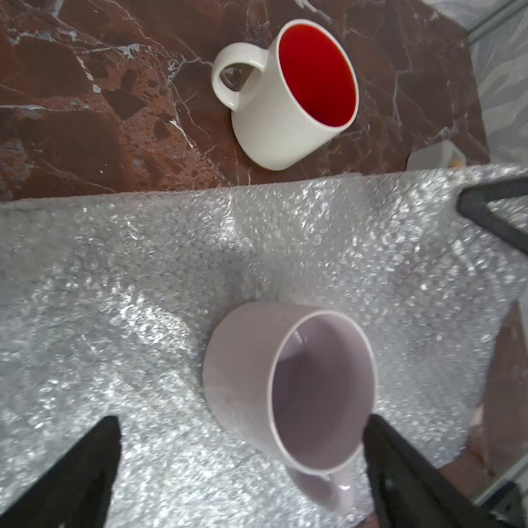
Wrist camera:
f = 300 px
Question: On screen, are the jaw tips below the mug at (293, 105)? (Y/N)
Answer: Y

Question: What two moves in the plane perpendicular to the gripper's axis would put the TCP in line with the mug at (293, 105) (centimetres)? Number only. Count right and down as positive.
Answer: 4, -9

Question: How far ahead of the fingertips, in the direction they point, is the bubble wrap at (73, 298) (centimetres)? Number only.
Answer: 11

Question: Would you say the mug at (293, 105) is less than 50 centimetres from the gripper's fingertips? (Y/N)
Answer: Y

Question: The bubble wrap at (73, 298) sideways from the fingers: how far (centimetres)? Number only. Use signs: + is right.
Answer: -11

